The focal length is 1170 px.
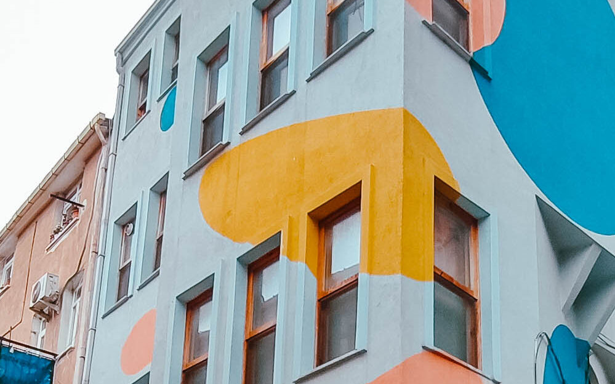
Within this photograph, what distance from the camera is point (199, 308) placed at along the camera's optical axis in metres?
15.2

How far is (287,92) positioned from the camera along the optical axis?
14.2 m

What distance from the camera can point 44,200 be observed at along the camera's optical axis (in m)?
26.3

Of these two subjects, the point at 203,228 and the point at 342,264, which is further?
the point at 203,228

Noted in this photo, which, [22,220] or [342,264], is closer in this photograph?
[342,264]

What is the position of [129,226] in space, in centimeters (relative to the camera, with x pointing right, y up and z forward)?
(-310, -60, 2054)

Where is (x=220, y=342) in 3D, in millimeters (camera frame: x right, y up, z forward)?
(-1037, -1802, 14011)

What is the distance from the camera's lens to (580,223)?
47.6 feet

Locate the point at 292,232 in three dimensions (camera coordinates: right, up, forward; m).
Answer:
(-0.17, -0.46, 13.27)

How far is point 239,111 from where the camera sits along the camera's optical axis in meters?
15.3

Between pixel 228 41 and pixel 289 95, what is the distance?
2.65 meters

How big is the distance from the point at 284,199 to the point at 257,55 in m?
2.70

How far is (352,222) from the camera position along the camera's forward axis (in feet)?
41.7

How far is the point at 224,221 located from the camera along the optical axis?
1485cm

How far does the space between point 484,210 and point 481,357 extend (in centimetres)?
167

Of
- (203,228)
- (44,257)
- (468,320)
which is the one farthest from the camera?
(44,257)

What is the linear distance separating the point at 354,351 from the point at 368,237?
3.84ft

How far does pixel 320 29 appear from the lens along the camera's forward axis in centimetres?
1426

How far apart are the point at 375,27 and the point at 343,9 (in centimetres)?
131

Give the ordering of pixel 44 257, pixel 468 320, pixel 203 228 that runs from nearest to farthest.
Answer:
pixel 468 320, pixel 203 228, pixel 44 257

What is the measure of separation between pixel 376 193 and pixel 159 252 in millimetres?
7673

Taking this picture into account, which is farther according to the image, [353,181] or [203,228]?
[203,228]

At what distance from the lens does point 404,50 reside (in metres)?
12.5
